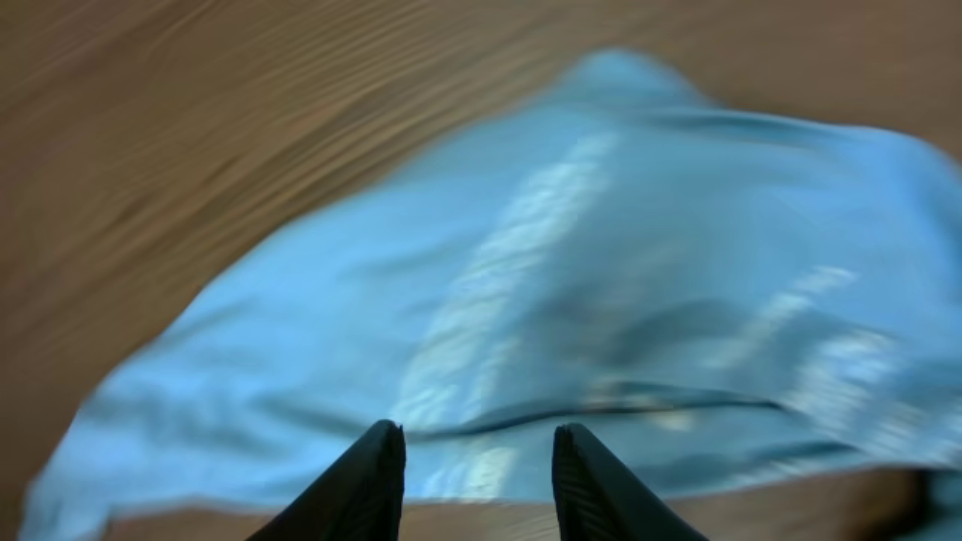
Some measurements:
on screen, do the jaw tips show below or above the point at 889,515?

above

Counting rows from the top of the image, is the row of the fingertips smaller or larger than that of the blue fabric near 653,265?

larger

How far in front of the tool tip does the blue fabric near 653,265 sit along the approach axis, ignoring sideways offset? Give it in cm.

15.3

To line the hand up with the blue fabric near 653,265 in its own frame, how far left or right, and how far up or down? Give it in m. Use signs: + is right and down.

(0.088, 0.029)

